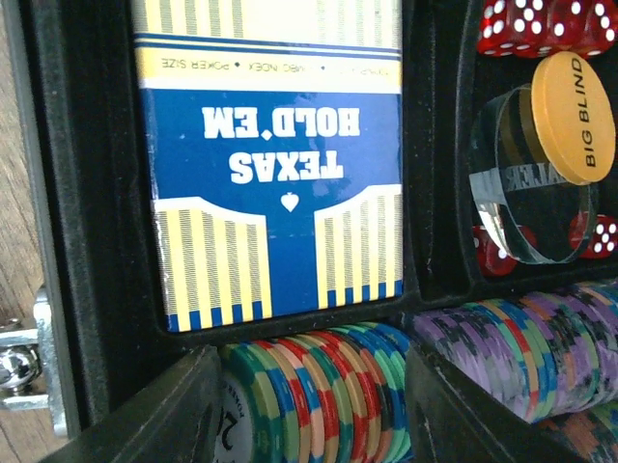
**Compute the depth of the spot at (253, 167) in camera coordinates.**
Approximately 9.1 cm.

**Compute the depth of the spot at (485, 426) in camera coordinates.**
Approximately 5.6 cm.

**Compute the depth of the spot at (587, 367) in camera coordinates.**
Approximately 11.1 cm.

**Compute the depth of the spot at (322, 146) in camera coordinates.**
Approximately 9.6 cm.

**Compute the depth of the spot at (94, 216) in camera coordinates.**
Approximately 7.4 cm.

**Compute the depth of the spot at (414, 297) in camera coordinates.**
Approximately 11.3 cm.

